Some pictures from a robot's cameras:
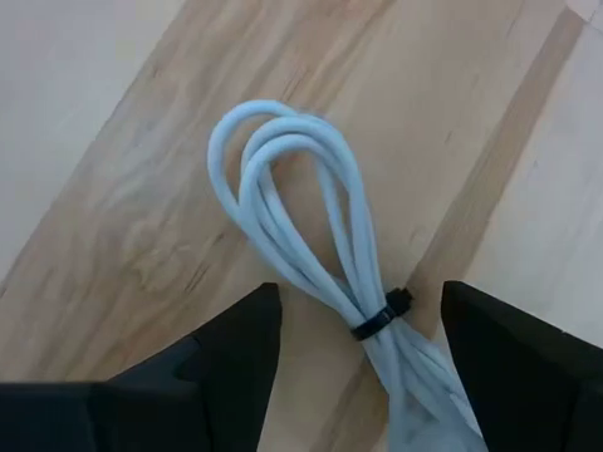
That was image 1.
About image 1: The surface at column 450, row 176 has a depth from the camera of 103 millimetres.
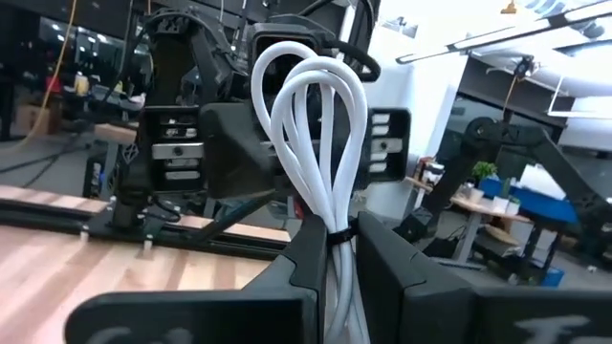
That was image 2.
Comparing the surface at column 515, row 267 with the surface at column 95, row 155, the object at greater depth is the surface at column 515, row 267.
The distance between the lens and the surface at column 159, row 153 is 191 millimetres.
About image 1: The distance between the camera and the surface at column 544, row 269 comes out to 105 millimetres.
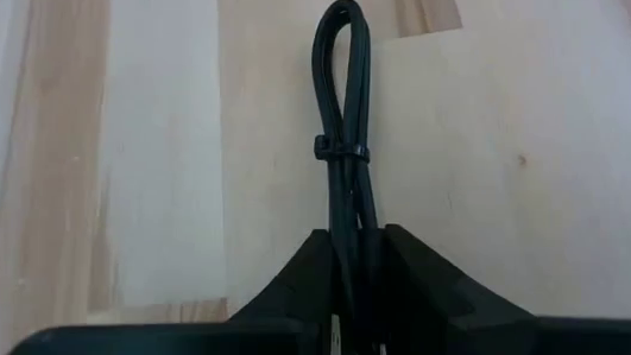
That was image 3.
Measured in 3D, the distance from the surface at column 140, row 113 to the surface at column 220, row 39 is 35 millimetres.
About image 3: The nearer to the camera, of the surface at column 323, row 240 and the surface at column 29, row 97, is the surface at column 323, row 240.
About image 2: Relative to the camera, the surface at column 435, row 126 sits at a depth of 4512 millimetres.
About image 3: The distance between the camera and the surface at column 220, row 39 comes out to 127 millimetres.
